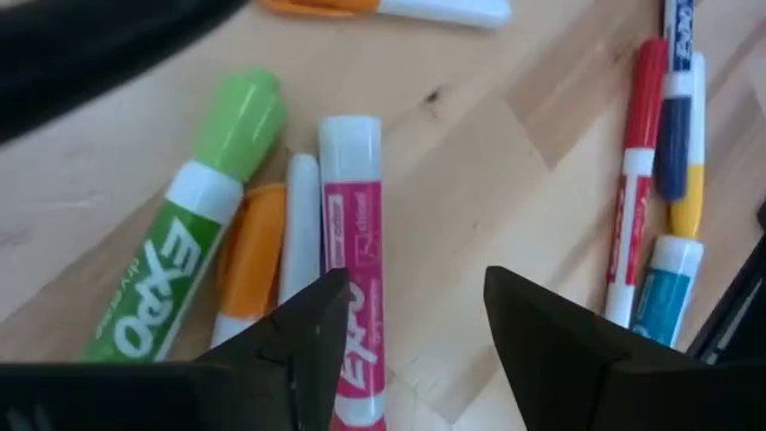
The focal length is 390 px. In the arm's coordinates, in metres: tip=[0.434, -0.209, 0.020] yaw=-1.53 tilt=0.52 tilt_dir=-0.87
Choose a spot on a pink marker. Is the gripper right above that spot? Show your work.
Pink marker: at (357, 240)
Where the gripper would land: (385, 272)
Gap right in the image: about -0.015 m
Gap up in the image: about 0.013 m
Image right, in the arm's axes = (cos(yaw), sin(yaw)) = (cos(-1.53), sin(-1.53)) = (0.041, -0.999)
Image up, in the arm's axes = (-sin(yaw), cos(yaw)) = (0.999, 0.041)
Move = gap right * image right + gap up * image up = -0.015 * (0.041, -0.999) + 0.013 * (0.999, 0.041) = (0.012, 0.016) m
Target = tip + move = (0.434, -0.209) + (0.012, 0.016) = (0.446, -0.193) m
Distance to move = sqrt(0.012^2 + 0.016^2) = 0.02000 m
Lined up (within 0.02 m)? 0.02000 >= 0.02, so no
